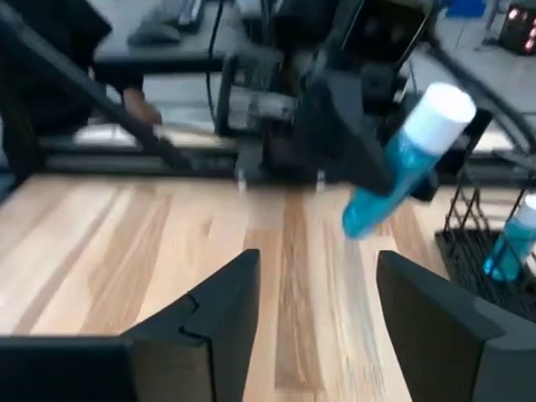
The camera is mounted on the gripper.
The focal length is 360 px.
<question>If the small bottle at (524,228) were moved farther out on its current side of the gripper, which way would it go in the image, left or right?
a) right
b) left</question>
<answer>a</answer>
<question>Which border of the image, right or left, is farther from the small bottle at (524,228)?
a) left
b) right</question>
<answer>a</answer>
<question>Someone facing the camera is told to glance toward the white-capped blue bottle at (442,115). With 12 o'clock straight ahead, should they glance nearer 9 o'clock or 3 o'clock?
a) 9 o'clock
b) 3 o'clock</question>
<answer>a</answer>
